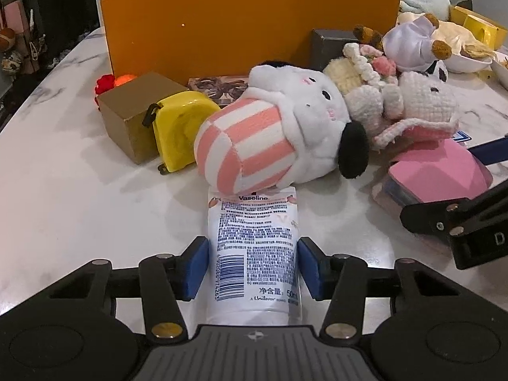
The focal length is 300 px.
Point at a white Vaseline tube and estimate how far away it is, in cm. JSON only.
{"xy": [255, 253], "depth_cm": 12.6}
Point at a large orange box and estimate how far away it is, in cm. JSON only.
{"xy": [247, 23], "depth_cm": 23.7}
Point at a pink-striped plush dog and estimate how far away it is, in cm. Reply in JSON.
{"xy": [279, 134], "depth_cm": 14.5}
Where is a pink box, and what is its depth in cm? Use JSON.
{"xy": [438, 178], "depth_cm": 16.2}
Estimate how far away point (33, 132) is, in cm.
24.2
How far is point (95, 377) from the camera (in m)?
0.042
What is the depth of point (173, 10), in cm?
22.1
